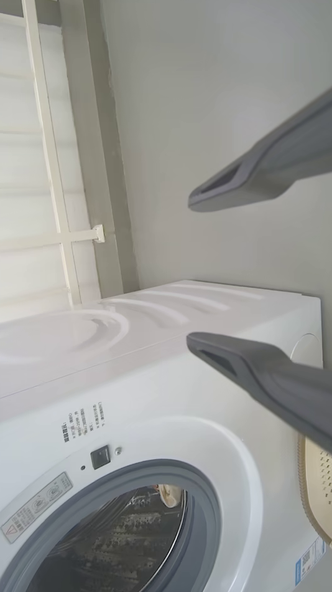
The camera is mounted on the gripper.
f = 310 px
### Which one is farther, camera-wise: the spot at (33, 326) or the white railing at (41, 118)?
the white railing at (41, 118)

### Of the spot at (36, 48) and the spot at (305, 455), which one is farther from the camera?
the spot at (36, 48)

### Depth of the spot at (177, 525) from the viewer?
56.8 centimetres

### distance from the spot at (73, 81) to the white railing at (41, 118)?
24.6 centimetres

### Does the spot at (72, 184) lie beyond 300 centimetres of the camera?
nope

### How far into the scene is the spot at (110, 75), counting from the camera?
113.0 centimetres

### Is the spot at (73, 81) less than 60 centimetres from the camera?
nope

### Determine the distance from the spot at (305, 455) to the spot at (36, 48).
156.5 centimetres

